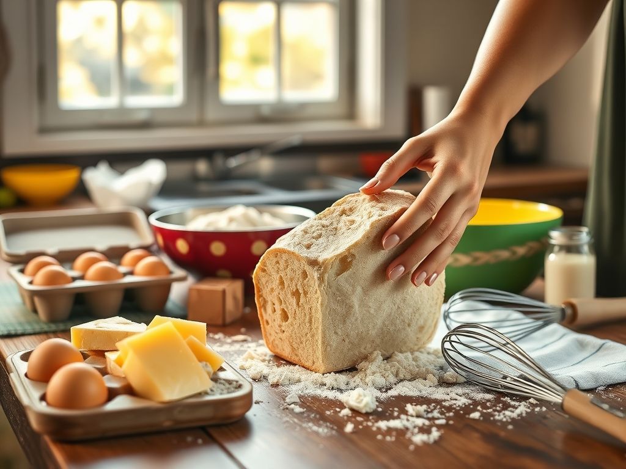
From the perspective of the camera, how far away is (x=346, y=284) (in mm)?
1011

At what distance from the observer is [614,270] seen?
139 centimetres

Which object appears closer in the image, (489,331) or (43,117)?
(489,331)

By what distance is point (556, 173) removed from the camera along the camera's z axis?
3145 millimetres

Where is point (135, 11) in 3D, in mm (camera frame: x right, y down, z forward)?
(-649, -817, 2938)

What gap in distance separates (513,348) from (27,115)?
2.21 meters

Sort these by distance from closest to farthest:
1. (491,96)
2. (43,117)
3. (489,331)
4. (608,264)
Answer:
1. (489,331)
2. (491,96)
3. (608,264)
4. (43,117)

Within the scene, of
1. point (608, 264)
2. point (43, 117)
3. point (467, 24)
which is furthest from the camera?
point (467, 24)

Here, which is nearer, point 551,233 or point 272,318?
point 272,318

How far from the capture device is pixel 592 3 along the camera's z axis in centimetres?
126

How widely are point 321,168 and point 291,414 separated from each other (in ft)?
7.85

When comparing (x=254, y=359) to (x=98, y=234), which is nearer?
(x=254, y=359)

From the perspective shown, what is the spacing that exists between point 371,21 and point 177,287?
200 centimetres

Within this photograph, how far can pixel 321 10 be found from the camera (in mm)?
3230

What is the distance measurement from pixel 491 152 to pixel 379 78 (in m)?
2.09

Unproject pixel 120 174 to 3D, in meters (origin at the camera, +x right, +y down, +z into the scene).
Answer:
(-0.69, -0.21, 2.89)

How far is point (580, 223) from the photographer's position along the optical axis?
294 cm

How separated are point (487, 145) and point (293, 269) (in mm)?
335

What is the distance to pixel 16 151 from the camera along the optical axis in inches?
108

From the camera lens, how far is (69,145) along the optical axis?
2.78m

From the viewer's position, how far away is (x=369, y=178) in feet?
10.1

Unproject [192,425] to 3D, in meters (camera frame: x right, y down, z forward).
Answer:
(-0.12, 0.20, 0.82)

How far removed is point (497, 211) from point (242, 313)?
0.59 m
